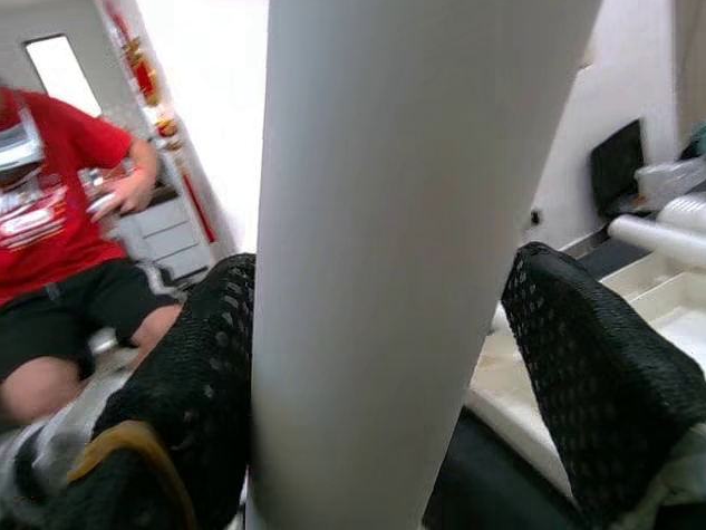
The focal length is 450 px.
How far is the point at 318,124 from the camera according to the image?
0.049m

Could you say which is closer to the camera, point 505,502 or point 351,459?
point 351,459

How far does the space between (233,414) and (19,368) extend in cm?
100.4

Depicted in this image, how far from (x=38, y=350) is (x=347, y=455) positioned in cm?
101.3

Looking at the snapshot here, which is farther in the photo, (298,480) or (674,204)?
(674,204)

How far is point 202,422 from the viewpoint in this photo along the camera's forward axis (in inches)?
2.38

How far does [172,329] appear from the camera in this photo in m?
0.068

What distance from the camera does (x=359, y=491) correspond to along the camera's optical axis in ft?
0.211

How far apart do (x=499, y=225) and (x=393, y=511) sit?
47 millimetres

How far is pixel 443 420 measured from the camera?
6.6cm

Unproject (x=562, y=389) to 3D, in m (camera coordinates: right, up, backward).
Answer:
(0.032, -0.019, -0.069)

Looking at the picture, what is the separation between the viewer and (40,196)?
952 mm

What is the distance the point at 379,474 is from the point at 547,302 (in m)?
0.039

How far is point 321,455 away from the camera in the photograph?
6.1 cm

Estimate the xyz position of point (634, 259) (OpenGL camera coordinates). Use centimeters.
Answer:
(34.9, 0.7, -55.7)

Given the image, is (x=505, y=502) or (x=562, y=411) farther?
(x=505, y=502)

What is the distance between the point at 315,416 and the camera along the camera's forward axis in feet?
0.194

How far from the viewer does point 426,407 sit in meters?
0.062

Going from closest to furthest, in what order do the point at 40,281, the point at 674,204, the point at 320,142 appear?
the point at 320,142 < the point at 674,204 < the point at 40,281

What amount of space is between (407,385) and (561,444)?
30mm

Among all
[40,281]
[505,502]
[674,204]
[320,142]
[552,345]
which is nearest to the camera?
[320,142]

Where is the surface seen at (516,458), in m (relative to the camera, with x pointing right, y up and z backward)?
(0.124, -0.146, -0.342)
